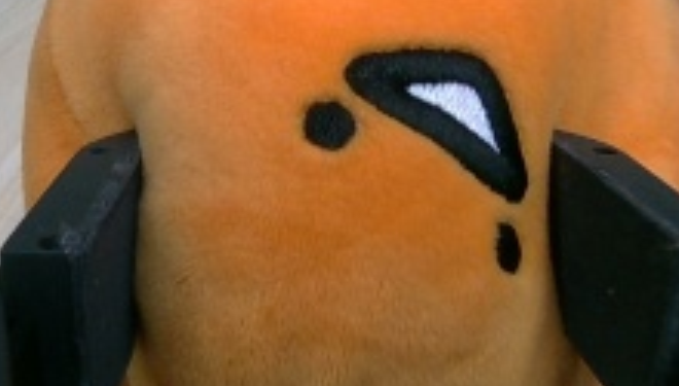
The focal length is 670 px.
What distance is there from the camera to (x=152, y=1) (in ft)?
0.263

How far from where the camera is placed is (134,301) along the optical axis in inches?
3.18

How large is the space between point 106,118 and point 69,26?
0.014 m

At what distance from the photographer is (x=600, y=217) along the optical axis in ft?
0.256

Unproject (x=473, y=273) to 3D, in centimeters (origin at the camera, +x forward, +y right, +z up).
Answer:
(7.7, 1.5, -0.9)

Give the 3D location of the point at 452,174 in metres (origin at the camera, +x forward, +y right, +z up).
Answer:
(0.077, 0.013, 0.002)

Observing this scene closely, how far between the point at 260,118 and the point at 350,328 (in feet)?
0.083

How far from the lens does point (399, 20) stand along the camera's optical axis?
0.258 feet

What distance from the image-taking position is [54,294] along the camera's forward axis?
0.062m

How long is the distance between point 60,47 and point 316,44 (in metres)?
0.037

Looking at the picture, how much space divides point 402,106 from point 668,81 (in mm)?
49

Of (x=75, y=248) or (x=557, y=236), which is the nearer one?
(x=75, y=248)

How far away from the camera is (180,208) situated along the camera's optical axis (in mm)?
77

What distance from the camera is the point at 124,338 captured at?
78 millimetres

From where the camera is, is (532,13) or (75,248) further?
(532,13)

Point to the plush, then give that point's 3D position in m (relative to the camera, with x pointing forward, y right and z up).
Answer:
(356, 72), at (0.077, 0.002, 0.014)

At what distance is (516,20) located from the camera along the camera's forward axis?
0.276 feet
